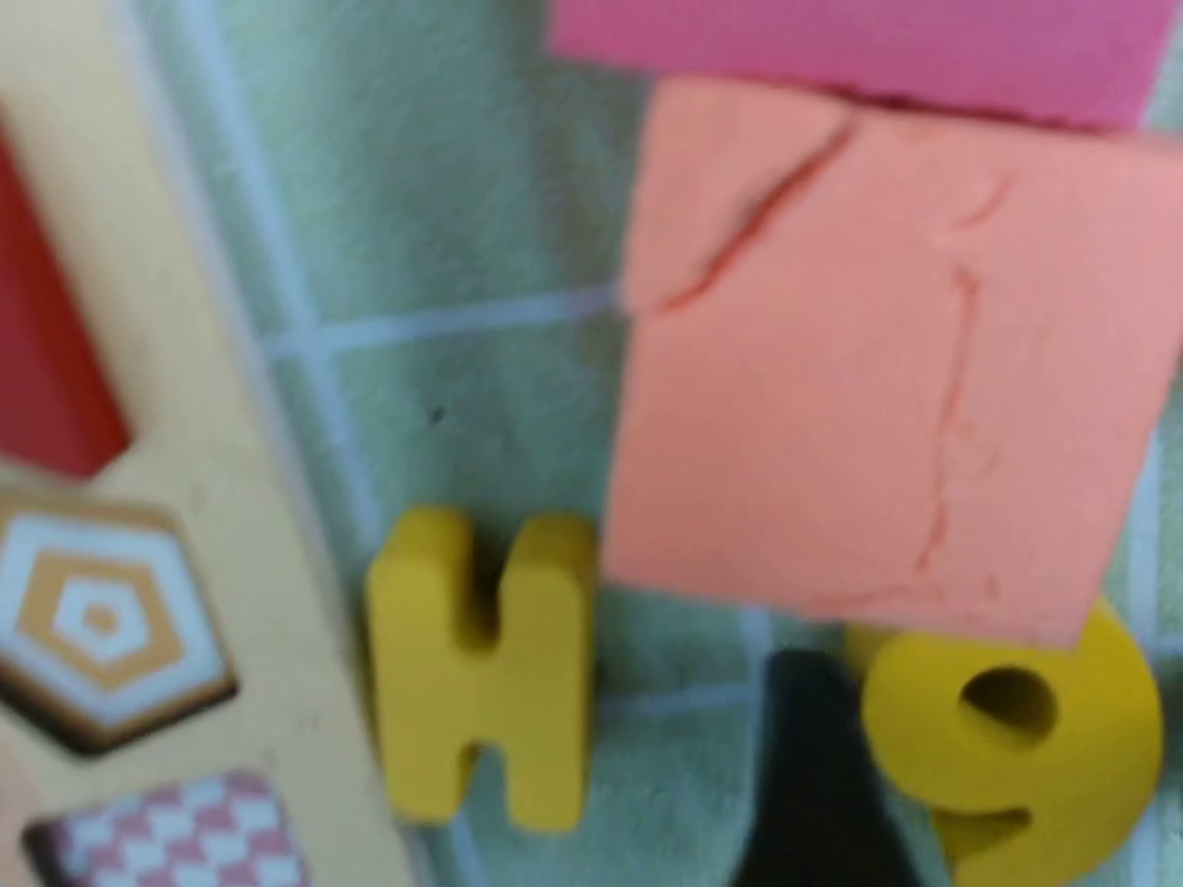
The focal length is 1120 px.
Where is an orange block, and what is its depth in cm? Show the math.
Location: (888, 350)
Edge pixels: (860, 619), (927, 115)
Size in the image = sqrt((927 - 860)^2 + (619 - 115)^2) = 508 px
True size: about 3.6 cm
Distance from the camera = focal length * true size / size in the image = 1120 * 3.6 / 508 = 7.9 cm
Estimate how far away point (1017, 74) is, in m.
0.072
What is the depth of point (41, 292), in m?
0.104
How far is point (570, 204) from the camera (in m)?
0.107
